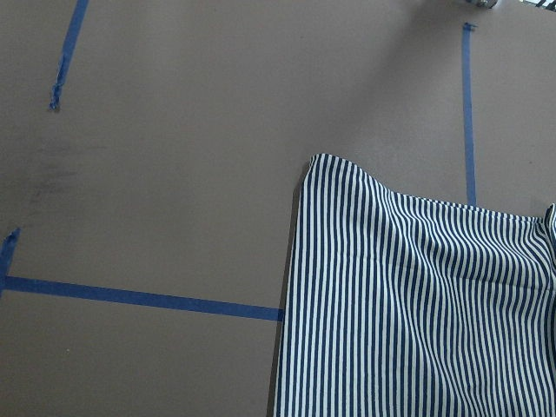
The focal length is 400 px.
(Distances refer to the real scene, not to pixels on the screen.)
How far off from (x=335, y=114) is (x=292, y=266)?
0.157 metres

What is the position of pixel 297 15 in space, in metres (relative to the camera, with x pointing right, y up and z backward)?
(0.020, 0.203, -0.419)

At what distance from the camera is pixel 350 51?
41.9cm

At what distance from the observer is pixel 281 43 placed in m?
0.406

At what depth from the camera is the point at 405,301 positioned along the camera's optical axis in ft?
1.182

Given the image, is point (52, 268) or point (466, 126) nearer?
point (52, 268)

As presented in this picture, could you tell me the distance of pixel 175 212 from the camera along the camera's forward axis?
1.119 feet

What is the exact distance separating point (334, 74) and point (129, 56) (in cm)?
19.7

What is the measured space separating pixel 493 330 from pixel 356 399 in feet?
0.478

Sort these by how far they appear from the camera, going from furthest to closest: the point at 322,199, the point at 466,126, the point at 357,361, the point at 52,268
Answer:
the point at 466,126 > the point at 322,199 > the point at 357,361 > the point at 52,268

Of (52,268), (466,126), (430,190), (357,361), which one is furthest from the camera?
(466,126)

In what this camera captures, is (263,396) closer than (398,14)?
Yes

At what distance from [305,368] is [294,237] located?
10.8cm

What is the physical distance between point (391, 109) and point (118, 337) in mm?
326

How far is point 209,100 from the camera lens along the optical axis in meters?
0.374

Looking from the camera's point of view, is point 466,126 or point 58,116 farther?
point 466,126

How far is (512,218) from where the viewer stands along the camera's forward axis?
0.401 m

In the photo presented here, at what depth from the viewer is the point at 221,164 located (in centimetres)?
36.0

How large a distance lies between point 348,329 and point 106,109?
0.926ft

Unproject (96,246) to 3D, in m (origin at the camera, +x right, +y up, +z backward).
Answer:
(-0.144, -0.028, -0.322)

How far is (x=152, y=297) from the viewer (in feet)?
1.049

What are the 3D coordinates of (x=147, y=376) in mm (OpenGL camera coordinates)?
(-99, -125, -304)

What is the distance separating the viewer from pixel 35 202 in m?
0.322
